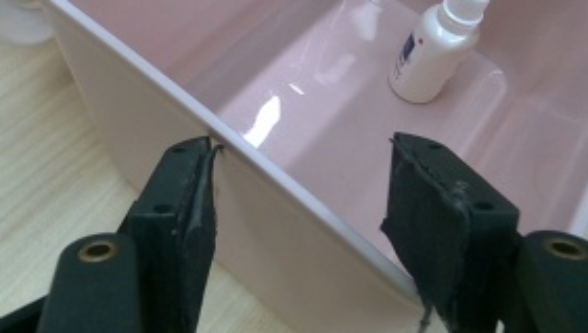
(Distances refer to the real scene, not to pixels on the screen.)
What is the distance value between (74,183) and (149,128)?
0.106 m

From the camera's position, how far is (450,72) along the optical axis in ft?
0.794

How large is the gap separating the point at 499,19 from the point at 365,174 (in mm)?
124

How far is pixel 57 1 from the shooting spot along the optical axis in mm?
94

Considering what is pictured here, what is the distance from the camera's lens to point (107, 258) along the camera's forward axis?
2.53 inches

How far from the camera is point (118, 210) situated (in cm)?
21.1

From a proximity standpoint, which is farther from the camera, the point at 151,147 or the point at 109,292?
the point at 151,147

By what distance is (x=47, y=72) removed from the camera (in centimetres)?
23.4

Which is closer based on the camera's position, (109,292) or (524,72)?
(109,292)

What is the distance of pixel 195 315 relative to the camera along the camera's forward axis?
78mm

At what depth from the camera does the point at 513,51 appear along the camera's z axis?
0.273m

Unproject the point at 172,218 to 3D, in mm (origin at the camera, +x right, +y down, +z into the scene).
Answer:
(-19, 8, 69)

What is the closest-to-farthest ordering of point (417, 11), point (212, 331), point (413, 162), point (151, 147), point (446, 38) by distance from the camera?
point (413, 162) < point (151, 147) < point (212, 331) < point (446, 38) < point (417, 11)

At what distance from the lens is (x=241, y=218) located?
0.130 m

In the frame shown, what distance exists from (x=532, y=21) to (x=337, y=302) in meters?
0.212

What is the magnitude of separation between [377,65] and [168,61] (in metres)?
0.125

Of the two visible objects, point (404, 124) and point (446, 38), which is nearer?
point (446, 38)

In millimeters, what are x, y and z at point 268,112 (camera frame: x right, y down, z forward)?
(-14, -30, 248)

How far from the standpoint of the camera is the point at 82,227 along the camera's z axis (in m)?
0.205

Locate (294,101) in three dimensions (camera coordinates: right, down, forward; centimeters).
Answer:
(0.0, -3.6, 25.4)

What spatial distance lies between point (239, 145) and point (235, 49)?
182mm

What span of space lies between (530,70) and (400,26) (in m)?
0.080

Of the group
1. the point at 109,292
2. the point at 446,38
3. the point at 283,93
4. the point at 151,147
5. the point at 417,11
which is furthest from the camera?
the point at 417,11
